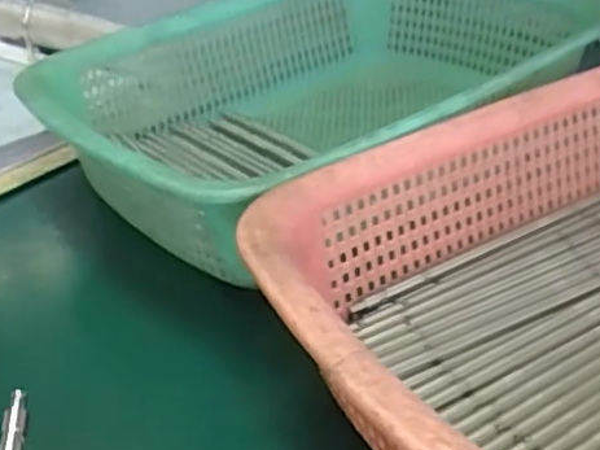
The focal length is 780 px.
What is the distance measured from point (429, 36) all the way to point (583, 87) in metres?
0.195

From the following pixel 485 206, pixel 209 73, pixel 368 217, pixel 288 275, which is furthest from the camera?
pixel 209 73

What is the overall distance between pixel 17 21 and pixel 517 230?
1.505 feet

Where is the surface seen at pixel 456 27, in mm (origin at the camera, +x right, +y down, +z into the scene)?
(104, -131, 522)

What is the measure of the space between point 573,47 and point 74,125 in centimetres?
24.6

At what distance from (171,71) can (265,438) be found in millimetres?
281

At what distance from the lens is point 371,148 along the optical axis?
1.060 ft

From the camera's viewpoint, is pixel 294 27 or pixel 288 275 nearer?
pixel 288 275

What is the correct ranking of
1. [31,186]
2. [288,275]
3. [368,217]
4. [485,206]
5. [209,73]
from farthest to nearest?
[209,73] > [31,186] > [485,206] > [368,217] > [288,275]

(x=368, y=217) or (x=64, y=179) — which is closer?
(x=368, y=217)

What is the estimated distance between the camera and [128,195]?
0.371m

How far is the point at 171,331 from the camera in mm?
356

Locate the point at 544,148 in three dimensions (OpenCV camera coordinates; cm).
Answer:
(11.1, -3.5, 35.8)

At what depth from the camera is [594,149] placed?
0.373 meters

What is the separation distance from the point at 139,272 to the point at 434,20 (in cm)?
27.2

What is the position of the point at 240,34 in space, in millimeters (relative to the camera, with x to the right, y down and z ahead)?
(-40, -127, 517)

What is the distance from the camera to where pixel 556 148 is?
36.2 cm

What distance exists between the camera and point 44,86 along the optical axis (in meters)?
0.416

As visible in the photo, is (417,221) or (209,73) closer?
(417,221)

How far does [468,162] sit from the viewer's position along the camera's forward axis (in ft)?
1.103

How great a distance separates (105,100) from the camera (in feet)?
1.519

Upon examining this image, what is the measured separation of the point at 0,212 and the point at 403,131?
0.813ft

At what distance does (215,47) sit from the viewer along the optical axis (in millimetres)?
512
